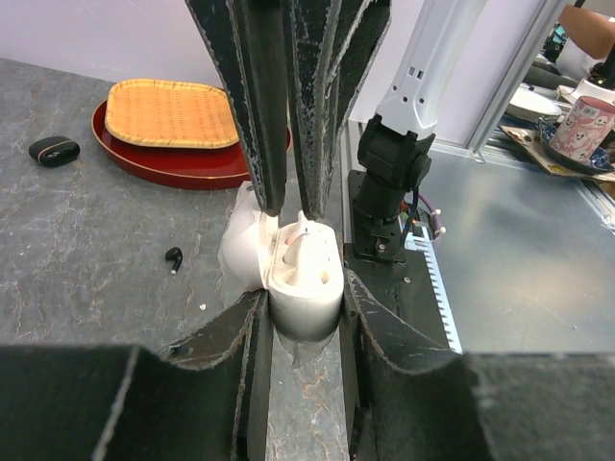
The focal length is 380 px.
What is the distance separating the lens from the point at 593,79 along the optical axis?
1.133 meters

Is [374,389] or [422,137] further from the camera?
[422,137]

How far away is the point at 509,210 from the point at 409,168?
0.993 feet

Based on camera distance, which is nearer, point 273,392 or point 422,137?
point 273,392

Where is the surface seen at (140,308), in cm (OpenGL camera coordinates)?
(-16.8, -7.5, -36.4)

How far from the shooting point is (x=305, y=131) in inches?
3.95

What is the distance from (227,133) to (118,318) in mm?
341

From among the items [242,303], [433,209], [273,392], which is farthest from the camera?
[433,209]

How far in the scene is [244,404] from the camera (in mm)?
78

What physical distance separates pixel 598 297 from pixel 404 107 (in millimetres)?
395

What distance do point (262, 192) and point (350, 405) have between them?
67 millimetres

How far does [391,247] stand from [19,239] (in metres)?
0.426

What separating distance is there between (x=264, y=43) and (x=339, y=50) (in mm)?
24

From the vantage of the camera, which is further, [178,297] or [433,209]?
[433,209]

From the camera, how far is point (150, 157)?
530 mm

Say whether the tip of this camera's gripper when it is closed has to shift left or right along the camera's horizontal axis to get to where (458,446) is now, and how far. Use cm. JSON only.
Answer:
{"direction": "right", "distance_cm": 1.7}

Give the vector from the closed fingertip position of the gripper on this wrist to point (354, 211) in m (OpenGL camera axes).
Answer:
(0.059, 0.047, -0.383)

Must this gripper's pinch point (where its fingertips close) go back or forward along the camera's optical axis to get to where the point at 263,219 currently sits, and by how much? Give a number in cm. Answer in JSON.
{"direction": "back", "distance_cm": 2.7}

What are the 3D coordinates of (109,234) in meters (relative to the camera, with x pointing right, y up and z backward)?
(-0.231, -0.003, -0.424)

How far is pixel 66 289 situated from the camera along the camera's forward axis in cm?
36.2

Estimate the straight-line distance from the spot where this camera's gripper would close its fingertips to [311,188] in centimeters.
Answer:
5.1

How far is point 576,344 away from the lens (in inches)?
17.72

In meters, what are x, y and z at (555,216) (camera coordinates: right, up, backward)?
(0.437, 0.028, -0.673)

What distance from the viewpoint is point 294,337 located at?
0.117 m

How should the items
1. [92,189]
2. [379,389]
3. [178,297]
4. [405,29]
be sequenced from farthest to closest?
[405,29] → [92,189] → [178,297] → [379,389]

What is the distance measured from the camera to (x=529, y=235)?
1.992 ft

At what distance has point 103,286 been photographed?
0.374 meters
